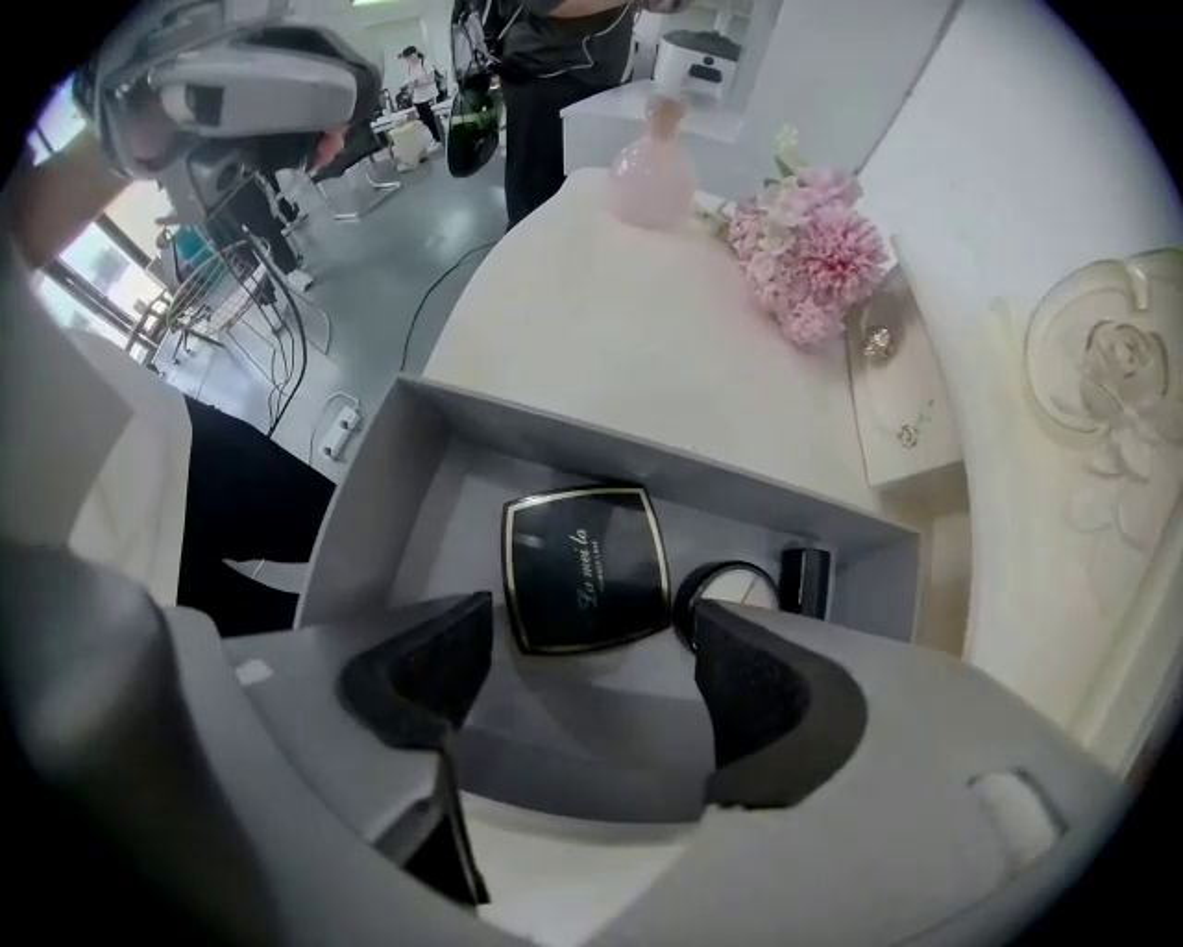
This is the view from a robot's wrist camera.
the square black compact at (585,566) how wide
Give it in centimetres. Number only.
6.5

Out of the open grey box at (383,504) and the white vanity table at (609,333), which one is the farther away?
white vanity table

